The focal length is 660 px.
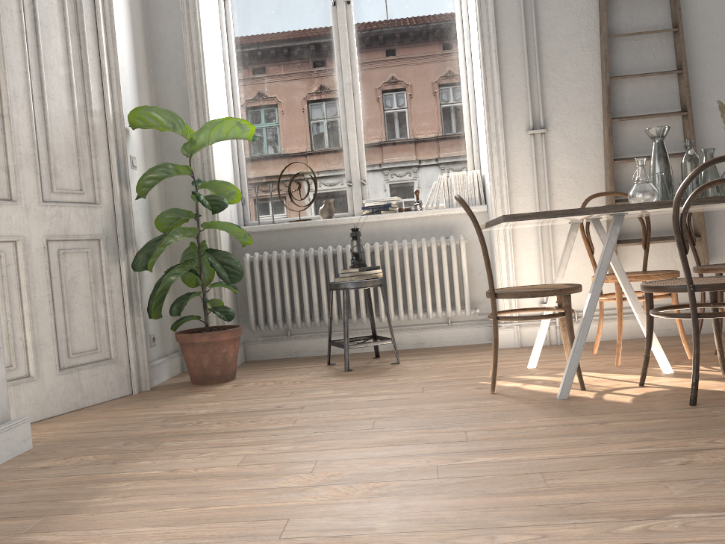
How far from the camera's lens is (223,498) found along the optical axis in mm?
1912

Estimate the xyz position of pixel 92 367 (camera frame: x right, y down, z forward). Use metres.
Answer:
(-1.43, 0.51, 3.52)

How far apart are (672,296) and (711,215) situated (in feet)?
3.53

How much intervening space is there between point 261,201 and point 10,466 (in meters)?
2.79

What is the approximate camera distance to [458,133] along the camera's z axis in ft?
15.6

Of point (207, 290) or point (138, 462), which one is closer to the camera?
point (138, 462)

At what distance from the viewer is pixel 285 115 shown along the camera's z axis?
15.9 feet

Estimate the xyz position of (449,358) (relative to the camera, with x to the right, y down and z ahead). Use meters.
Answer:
(0.53, 0.53, 4.03)

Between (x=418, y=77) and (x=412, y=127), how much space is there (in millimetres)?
358

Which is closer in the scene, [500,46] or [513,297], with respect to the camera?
[513,297]

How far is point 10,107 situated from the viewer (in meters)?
3.19

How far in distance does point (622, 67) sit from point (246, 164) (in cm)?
263

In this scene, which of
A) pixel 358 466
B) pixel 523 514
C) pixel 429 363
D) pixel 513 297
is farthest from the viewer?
pixel 429 363

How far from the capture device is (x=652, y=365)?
3295mm

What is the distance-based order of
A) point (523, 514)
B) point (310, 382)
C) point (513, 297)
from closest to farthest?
point (523, 514) → point (513, 297) → point (310, 382)

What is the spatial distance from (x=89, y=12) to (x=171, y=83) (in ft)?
2.61

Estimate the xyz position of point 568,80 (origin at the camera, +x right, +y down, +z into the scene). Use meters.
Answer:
(1.30, -1.21, 4.18)

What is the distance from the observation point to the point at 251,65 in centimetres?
486

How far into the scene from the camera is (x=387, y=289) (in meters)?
4.42

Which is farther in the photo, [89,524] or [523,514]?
[89,524]

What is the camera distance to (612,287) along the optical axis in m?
4.20

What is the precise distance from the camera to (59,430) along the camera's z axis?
117 inches

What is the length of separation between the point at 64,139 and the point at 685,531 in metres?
3.30
